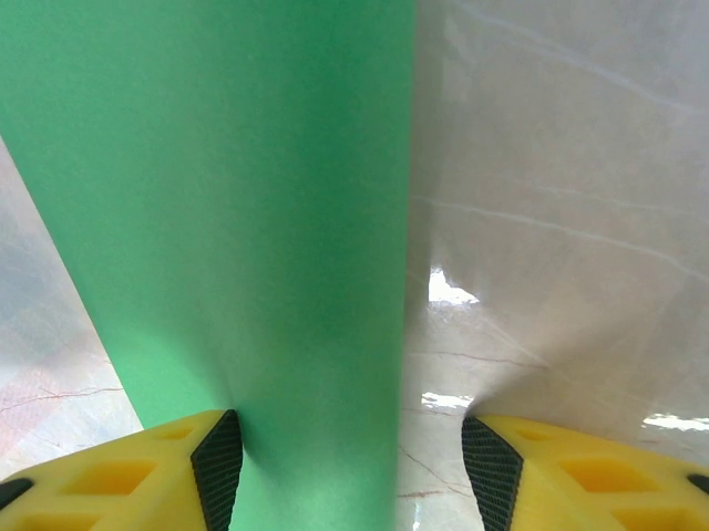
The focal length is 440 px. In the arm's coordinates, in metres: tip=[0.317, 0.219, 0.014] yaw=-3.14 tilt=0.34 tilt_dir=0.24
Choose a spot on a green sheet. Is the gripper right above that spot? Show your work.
Green sheet: at (211, 149)
Going straight down, the gripper lands at: (356, 429)
Offset right in the picture ≈ -0.026 m
Offset up in the picture ≈ 0.058 m
Picture right, in the arm's axes = (cos(yaw), sin(yaw)) = (cos(-3.14), sin(-3.14)) = (-1.000, -0.002)
Picture up, in the arm's axes = (-sin(yaw), cos(yaw)) = (0.002, -1.000)
Move = offset right · picture right + offset up · picture up = -0.026 · (-1.000, -0.002) + 0.058 · (0.002, -1.000) = (0.026, -0.058) m
New position = tip + move = (0.317, 0.219) + (0.026, -0.058) = (0.343, 0.161) m
Length of the move = √(0.026² + (-0.058)²) = 0.064 m
Lined up (within 0.02 m)? 0.064 ≥ 0.02, so no
